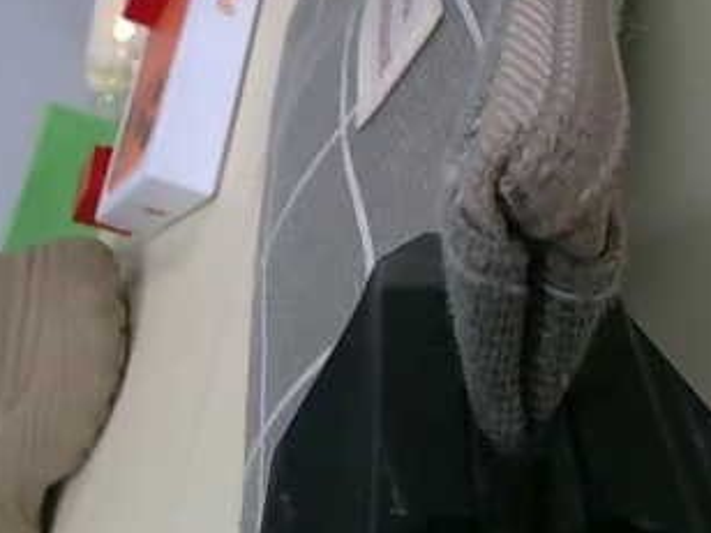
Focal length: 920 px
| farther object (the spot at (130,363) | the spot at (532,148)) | the spot at (130,363) |
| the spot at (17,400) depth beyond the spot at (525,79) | 0.326 metres |
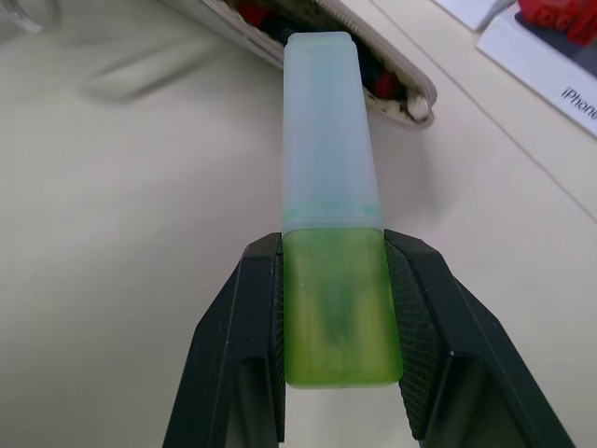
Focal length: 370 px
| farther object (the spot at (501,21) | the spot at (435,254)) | the spot at (501,21) |
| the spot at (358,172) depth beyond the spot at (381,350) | 0.021 metres |
